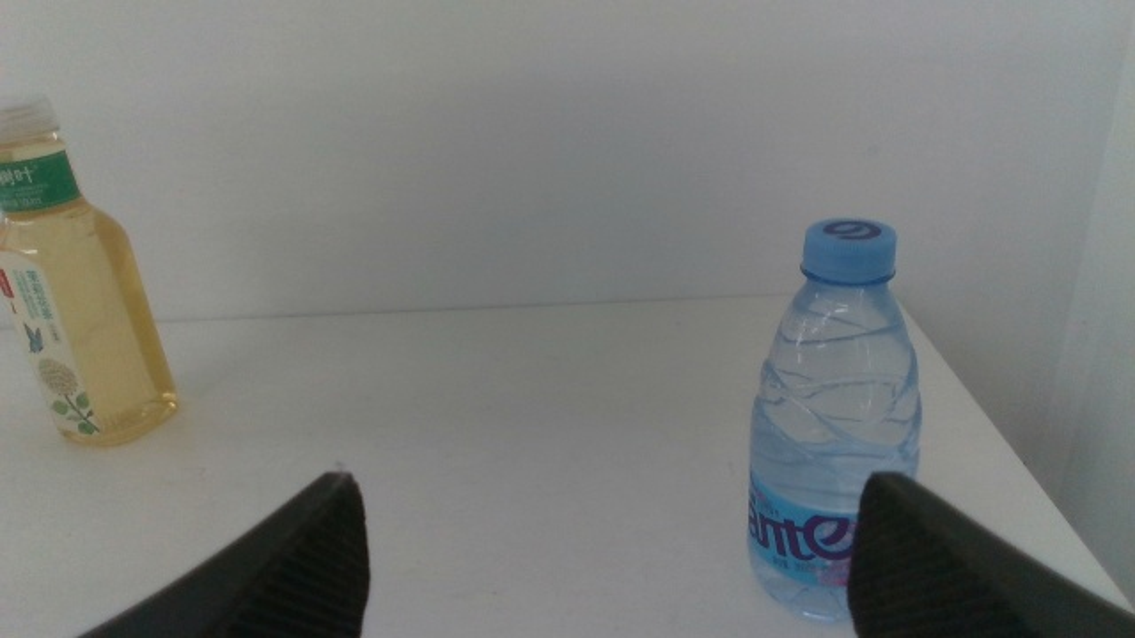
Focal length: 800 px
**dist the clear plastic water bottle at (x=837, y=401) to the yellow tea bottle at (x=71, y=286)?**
roughly 0.414 m

